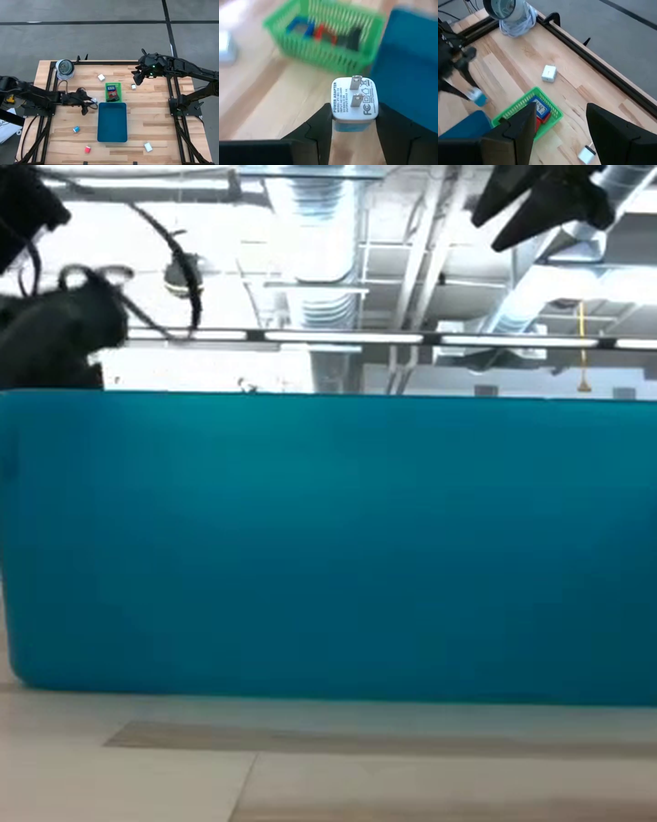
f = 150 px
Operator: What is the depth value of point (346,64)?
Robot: 195 mm
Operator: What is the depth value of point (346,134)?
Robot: 183 mm
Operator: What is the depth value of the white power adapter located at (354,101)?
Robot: 97 mm
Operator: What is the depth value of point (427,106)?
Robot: 213 mm
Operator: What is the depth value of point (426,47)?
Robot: 262 mm
